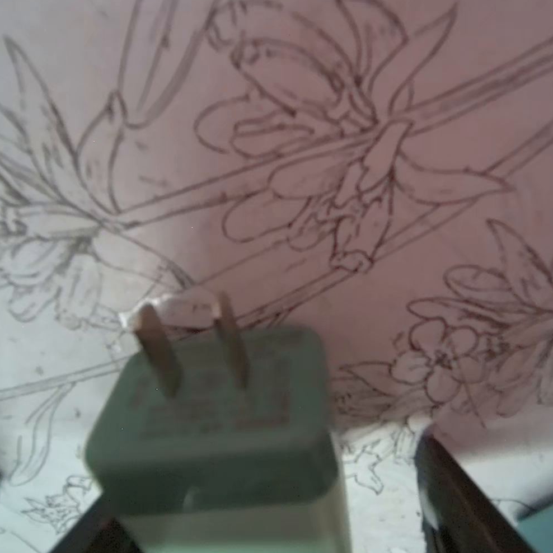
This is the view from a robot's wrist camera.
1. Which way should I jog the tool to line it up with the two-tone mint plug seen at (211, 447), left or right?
Left
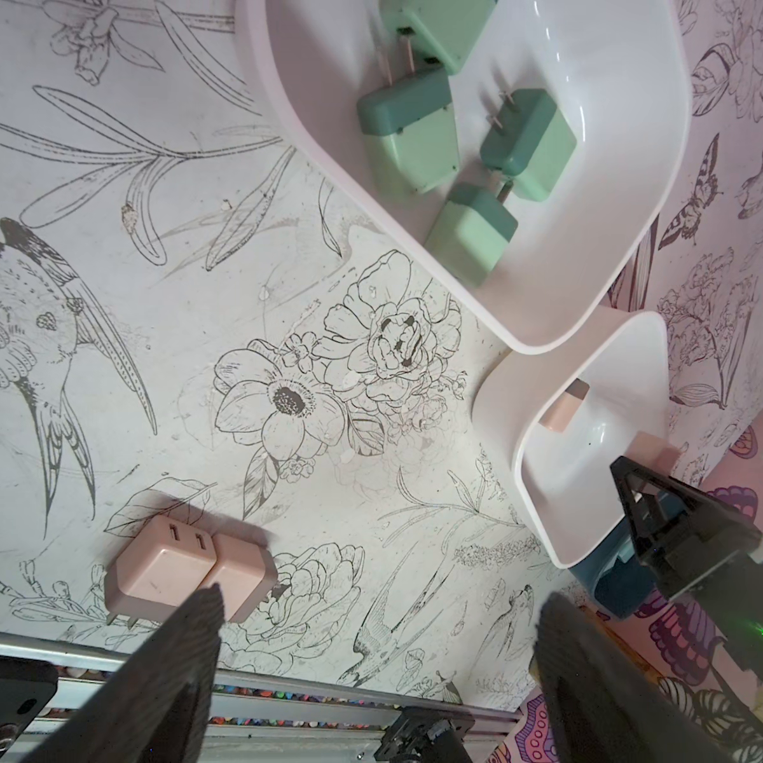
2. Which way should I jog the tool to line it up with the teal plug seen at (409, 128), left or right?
Right
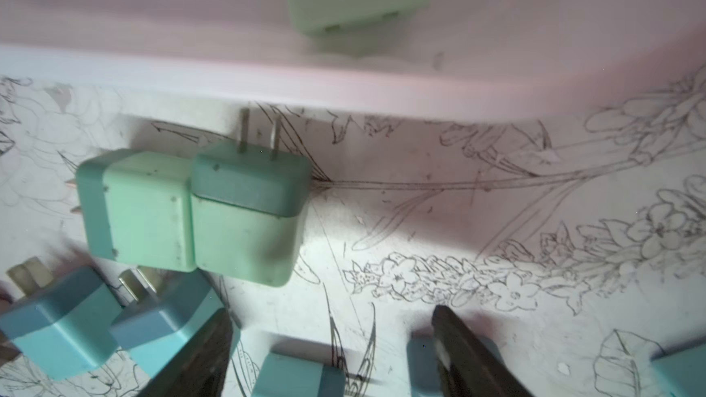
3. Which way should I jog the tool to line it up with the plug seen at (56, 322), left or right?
Left
